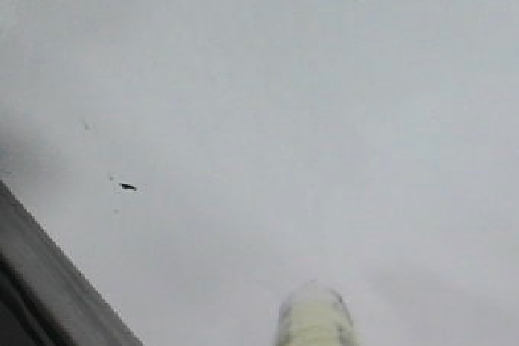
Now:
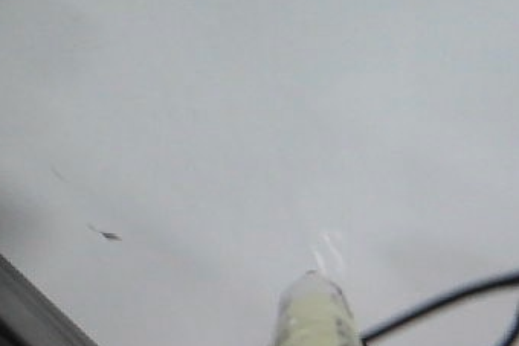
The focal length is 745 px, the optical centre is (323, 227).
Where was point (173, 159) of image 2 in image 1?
[203, 116]
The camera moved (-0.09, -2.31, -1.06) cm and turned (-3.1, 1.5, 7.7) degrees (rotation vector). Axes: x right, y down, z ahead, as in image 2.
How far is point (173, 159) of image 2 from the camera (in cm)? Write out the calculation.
Same point in image 1: (203, 116)
Lens distortion: small
Without the rotation = (203, 116) rotated by (3.1, -1.5, -7.7) degrees = (165, 93)
Disparity in y = 93 - 159 = -66 px
Pixels from centre = 93 - 227 = -134 px
Depth = (focal length × move down - pixels from centre × move ahead) / disparity = (745 × (-2.31) - (-134) × (-1.06)) / (-66) = (-1720.95 - 142.04) / (-66) = -1862.99 / (-66) = 28.2 cm
